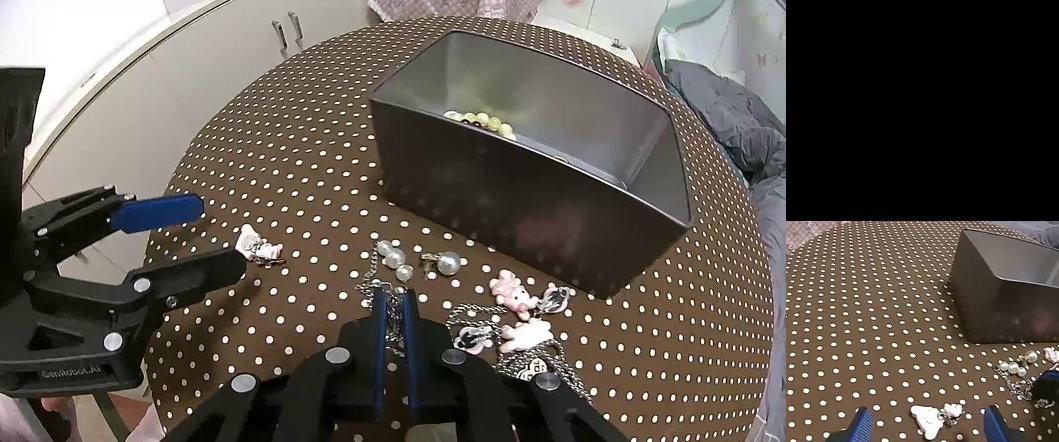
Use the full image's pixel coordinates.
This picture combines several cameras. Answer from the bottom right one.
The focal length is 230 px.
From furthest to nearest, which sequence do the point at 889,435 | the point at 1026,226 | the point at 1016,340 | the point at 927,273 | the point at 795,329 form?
the point at 1026,226
the point at 927,273
the point at 1016,340
the point at 795,329
the point at 889,435

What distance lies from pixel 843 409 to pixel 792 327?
0.305 ft

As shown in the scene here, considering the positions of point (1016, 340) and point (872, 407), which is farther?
point (1016, 340)

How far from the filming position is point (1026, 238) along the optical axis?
425 mm

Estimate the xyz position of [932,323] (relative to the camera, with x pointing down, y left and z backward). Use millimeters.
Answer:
(-7, -9, -205)

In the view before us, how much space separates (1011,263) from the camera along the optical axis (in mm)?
246

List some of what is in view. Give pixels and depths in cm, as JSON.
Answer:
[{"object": "white charm", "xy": [928, 420], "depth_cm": 13.8}, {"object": "dotted table", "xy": [837, 331], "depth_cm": 18.2}]

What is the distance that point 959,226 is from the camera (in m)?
0.403

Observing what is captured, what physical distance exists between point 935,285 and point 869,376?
5.17 inches

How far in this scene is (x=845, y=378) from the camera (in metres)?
0.153

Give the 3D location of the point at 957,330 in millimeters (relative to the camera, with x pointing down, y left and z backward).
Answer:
(-1, -32, -204)

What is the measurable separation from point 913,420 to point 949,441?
2.7cm

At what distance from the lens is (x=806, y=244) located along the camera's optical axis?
28.4 centimetres

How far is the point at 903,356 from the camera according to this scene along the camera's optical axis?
0.174 m

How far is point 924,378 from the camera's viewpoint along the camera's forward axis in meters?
0.164

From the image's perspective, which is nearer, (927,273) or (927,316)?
(927,316)

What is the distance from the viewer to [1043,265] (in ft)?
0.817

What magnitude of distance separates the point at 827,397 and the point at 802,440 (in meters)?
0.035
